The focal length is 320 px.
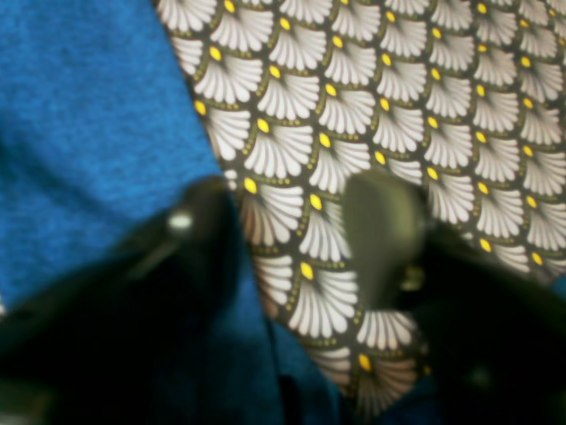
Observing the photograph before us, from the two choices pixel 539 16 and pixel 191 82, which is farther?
pixel 539 16

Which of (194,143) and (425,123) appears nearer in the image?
(194,143)

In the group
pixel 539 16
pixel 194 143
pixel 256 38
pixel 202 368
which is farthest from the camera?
pixel 539 16

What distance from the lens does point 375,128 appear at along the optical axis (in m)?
0.137

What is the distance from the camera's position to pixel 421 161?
139mm

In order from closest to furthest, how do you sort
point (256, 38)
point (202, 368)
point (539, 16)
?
point (202, 368)
point (256, 38)
point (539, 16)

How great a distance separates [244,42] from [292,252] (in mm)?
89

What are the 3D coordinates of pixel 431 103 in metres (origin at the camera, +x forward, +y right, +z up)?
(0.148, 0.070, 0.051)

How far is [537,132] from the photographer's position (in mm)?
158

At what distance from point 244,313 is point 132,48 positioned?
103mm

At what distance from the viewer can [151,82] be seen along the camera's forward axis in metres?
0.118

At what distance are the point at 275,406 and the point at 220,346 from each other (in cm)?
2.2

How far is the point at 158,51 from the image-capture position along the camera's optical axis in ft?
0.397

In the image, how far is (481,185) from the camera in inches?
5.58

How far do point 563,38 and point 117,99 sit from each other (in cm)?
24.3

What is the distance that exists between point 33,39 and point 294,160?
9.8cm

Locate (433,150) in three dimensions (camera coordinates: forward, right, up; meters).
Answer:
(0.141, 0.068, 0.028)

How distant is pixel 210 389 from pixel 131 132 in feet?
0.282

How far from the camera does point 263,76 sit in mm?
132

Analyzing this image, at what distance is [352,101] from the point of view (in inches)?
5.42

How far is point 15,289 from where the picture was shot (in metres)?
0.091

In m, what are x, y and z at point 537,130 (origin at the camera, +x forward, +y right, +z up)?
(0.158, 0.131, 0.042)

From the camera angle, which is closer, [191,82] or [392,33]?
[191,82]
